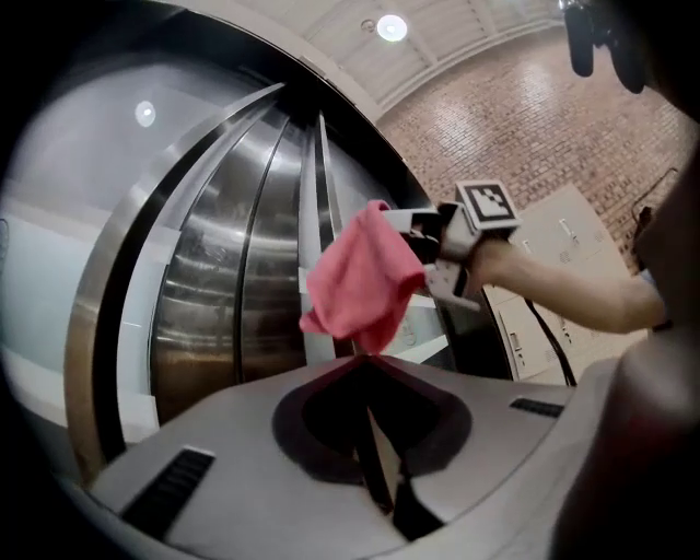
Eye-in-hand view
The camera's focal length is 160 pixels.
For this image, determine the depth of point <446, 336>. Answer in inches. The camera is 28.0 inches from point <446, 336>.
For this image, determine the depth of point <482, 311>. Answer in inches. The camera is 27.6 inches from point <482, 311>.
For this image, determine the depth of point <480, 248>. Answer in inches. The camera is 6.1 inches from point <480, 248>.
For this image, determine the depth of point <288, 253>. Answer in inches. The camera is 9.7 inches from point <288, 253>.
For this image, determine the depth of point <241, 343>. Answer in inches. The camera is 5.8 inches from point <241, 343>.
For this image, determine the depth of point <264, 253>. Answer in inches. The camera is 8.4 inches from point <264, 253>.
